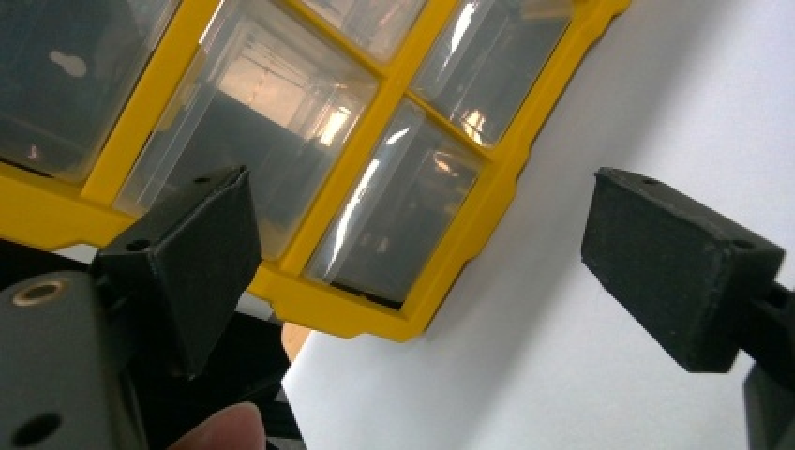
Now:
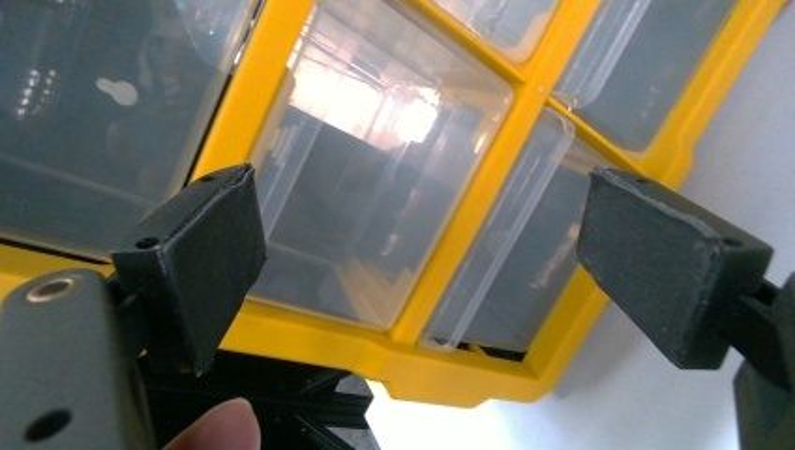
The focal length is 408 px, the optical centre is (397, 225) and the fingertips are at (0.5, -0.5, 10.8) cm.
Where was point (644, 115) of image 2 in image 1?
[492, 115]
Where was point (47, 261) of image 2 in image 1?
[2, 169]
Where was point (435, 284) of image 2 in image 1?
[315, 228]
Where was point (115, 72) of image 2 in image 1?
[69, 48]
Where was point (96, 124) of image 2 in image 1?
[45, 87]
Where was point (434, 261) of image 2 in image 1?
[315, 209]
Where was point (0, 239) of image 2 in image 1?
out of view
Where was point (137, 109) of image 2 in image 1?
[83, 79]
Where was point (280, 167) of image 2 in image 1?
[187, 113]
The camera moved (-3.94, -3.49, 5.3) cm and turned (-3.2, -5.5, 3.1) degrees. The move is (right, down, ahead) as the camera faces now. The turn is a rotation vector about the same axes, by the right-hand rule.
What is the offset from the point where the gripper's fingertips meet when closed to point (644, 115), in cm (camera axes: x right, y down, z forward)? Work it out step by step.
Same point in image 1: (492, 115)
Lens distortion: small
Corrected for the turn = (492, 115) rotated by (3.2, 5.5, -3.1) degrees = (529, 80)
Shift in x = 529 - 644 = -115 px
Pixels from centre = 529 - 397 = 132 px
Depth = (focal length * move right - pixels from centre * move ahead) / shift = (408 * (-3.94) - 132 * 5.3) / (-115) = (-1607.52 - 699.6) / (-115) = -2307.12 / (-115) = 20.1 cm
Right of the camera ~ 12.3 cm
Down from the camera ~ -5.5 cm
From the fingertips = (right, down, depth) - fingertips = (12.3, -5.5, 20.1) - (0.5, -0.5, 10.8) = (11.8, -5.0, 9.3) cm
Between the fingers? no
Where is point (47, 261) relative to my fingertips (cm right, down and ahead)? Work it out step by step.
Same point in image 1: (2, 169)
Lens distortion: small
Corrected for the turn = (2, 169) rotated by (3.2, 5.5, -3.1) degrees = (66, 170)
Shift in y = 170 - 261 = -91 px
Pixels from centre = 170 - 225 = -55 px
Depth = (focal length * move down - pixels from centre * move ahead) / shift = (408 * (-3.49) - (-55) * 5.3) / (-91) = (-1423.92 - (-291.5)) / (-91) = -1132.42 / (-91) = 12.4 cm
Right of the camera = (x - centre x) * depth / focal length = (47 - 397) * 12.4 / 408 = -10.6 cm
Down from the camera = (y - centre y) * depth / focal length = (261 - 225) * 12.4 / 408 = 1.1 cm
From the fingertips = (right, down, depth) - fingertips = (-10.6, 1.1, 12.4) - (0.5, -0.5, 10.8) = (-11.1, 1.6, 1.6) cm
Between the fingers? no
